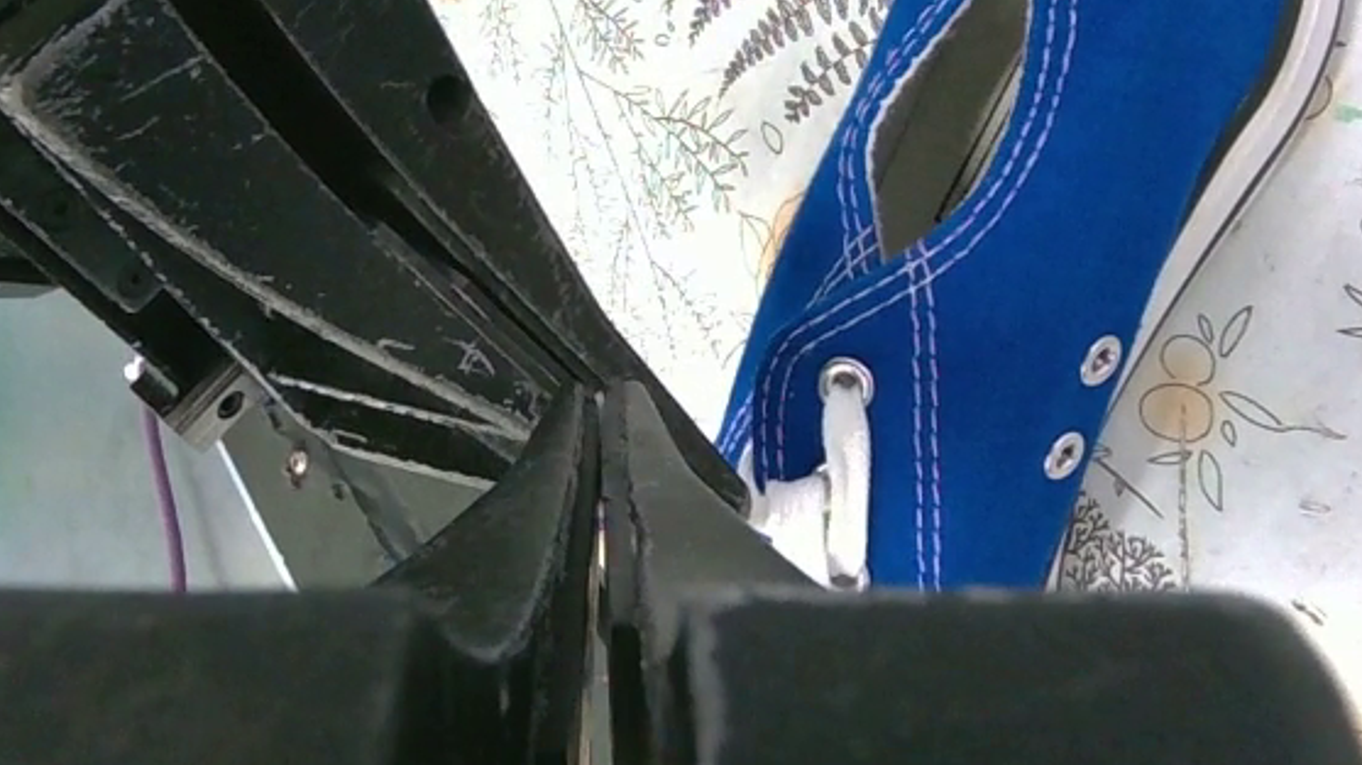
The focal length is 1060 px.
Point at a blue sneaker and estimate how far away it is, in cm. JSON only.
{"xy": [1106, 37], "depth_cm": 14.6}
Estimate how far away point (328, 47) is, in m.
0.139
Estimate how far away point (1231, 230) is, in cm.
19.0
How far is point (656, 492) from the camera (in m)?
0.100
